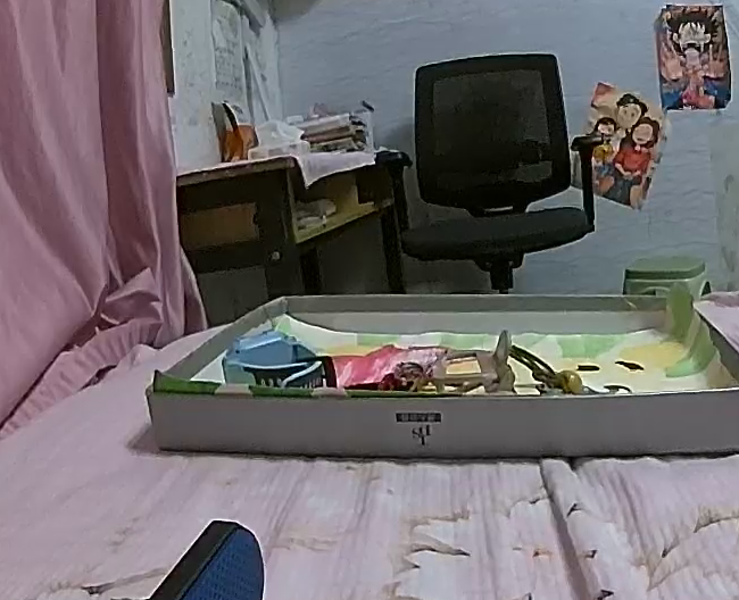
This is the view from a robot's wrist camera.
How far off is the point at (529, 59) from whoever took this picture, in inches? Roughly 79.0 inches.
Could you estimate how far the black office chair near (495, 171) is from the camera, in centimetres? Roughly 201.6 centimetres.
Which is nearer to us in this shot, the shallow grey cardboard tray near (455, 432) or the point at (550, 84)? The shallow grey cardboard tray near (455, 432).
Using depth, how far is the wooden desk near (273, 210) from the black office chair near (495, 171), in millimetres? Roughly 992 millimetres.
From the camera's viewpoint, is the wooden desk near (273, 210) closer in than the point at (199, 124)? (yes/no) Yes.
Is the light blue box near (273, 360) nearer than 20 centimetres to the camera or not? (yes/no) No.
